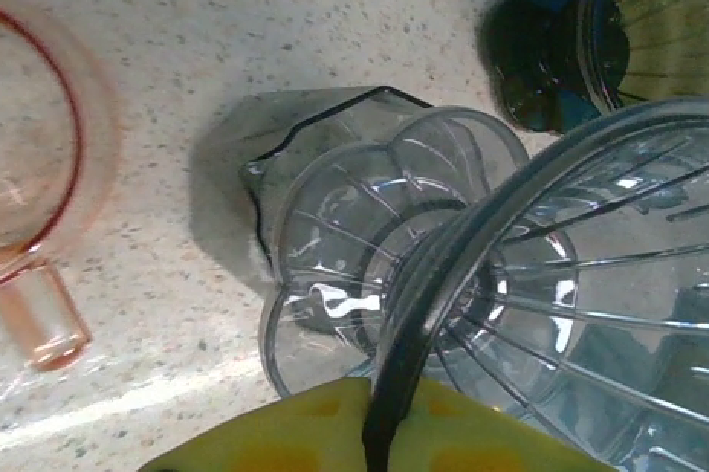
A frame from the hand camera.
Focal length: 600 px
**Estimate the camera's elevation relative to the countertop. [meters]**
0.259 m

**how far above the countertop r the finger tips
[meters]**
0.180 m

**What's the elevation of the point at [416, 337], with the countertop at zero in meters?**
0.195 m

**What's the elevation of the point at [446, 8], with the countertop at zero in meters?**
0.000 m

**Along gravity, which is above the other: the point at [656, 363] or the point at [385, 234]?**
the point at [656, 363]

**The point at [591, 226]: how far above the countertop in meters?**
0.155 m

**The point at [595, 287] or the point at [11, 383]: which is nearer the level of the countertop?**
the point at [11, 383]

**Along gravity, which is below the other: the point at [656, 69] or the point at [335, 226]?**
the point at [656, 69]

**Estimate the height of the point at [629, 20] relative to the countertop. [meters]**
0.035 m

